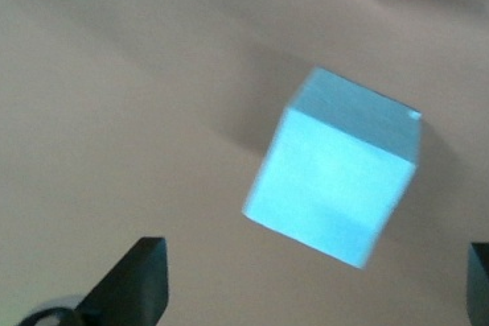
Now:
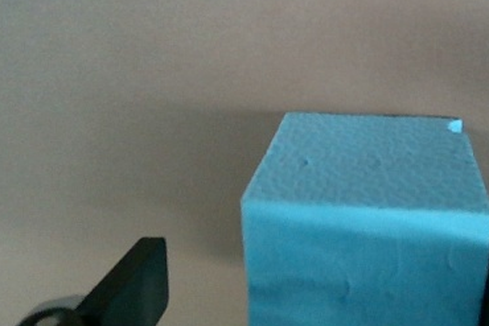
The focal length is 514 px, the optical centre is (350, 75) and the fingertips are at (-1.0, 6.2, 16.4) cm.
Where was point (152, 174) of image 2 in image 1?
[232, 76]
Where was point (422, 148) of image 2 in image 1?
[391, 119]
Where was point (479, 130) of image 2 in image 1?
[430, 124]
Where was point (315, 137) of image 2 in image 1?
[332, 89]
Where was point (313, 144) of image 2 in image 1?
[330, 92]
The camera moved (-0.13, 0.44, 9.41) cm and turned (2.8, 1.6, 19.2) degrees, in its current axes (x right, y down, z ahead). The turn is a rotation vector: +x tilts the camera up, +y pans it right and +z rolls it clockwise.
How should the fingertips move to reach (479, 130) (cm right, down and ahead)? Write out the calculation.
Same point in image 1: (430, 124)
Lens distortion: small
Without the rotation = (430, 124) rotated by (-2.8, -1.6, -19.2) degrees = (432, 122)
Shift in x = 432 − 479 = -47 px
Pixels from centre = 432 − 350 = 82 px
Depth = (focal length × move right − pixels from centre × move ahead) ÷ shift = (514 × (-0.13) − 82 × 9.41) ÷ (-47) = (-66.82 − 771.62) ÷ (-47) = -838.44 ÷ (-47) = 17.8 cm
Right of the camera = (x − centre x) × depth ÷ focal length = (479 − 350) × 17.8 ÷ 514 = 4.5 cm
Down from the camera = (y − centre y) × depth ÷ focal length = (130 − 75) × 17.8 ÷ 514 = 1.9 cm
Offset = (right, down, depth) − fingertips = (4.5, 1.9, 17.8) − (-1.0, 6.2, 16.4) = (5.5, -4.3, 1.4) cm
Would the fingertips close on that exact spot? no
